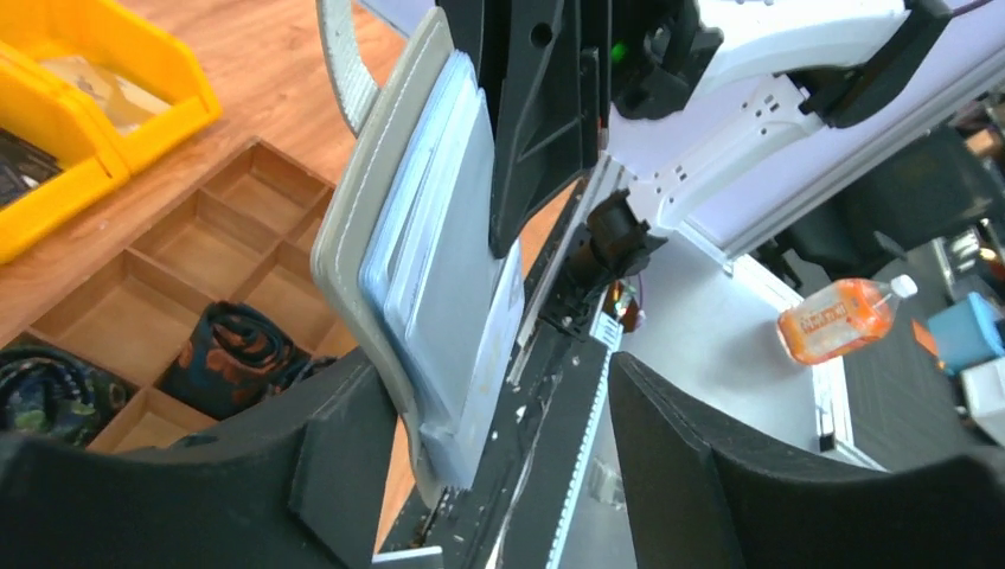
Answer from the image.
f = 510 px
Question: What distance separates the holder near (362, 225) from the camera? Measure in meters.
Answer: 0.105

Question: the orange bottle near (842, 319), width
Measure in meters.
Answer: 0.108

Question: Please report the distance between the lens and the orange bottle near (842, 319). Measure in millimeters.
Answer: 788

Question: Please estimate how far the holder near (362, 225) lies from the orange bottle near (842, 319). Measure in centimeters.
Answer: 87.5

